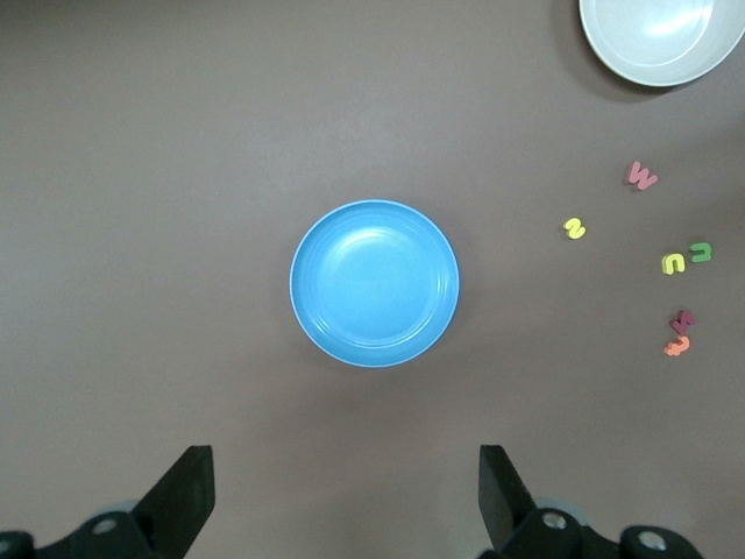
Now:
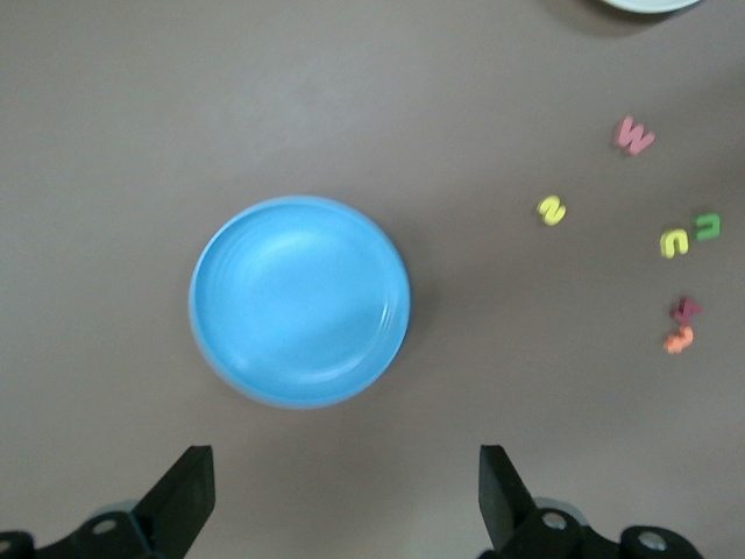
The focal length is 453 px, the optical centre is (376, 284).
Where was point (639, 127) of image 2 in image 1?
[645, 170]
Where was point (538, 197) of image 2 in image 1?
[563, 217]
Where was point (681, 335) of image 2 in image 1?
[679, 343]
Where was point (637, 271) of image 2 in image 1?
[642, 284]
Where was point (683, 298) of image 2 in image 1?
[681, 311]
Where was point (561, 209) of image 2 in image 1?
[582, 228]
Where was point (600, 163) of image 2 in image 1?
[614, 195]
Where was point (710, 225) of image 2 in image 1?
[703, 251]
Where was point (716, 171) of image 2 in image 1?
[707, 209]
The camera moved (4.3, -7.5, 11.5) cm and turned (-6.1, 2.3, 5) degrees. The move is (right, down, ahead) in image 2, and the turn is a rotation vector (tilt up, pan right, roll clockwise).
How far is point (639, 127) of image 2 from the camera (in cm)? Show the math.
In image 1: (645, 170)
Lens distortion: small
Without the rotation = (645, 170) rotated by (6.1, -2.3, -5) degrees = (617, 97)
Shift in y = 97 − 127 = -30 px
Pixels from centre = 97 − 284 = -187 px
Depth = (focal length × move down − pixels from centre × move ahead) / shift = (453 × (-7.5) − (-187) × 11.5) / (-30) = (-3397.5 − (-2150.5)) / (-30) = -1247 / (-30) = 41.6 cm
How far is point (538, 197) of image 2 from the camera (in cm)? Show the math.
In image 1: (563, 217)
Lens distortion: small
Without the rotation = (563, 217) rotated by (6.1, -2.3, -5) degrees = (537, 153)
Shift in y = 153 − 197 = -44 px
Pixels from centre = 153 − 284 = -131 px
Depth = (focal length × move down − pixels from centre × move ahead) / shift = (453 × (-7.5) − (-131) × 11.5) / (-44) = (-3397.5 − (-1506.5)) / (-44) = -1891 / (-44) = 43.0 cm
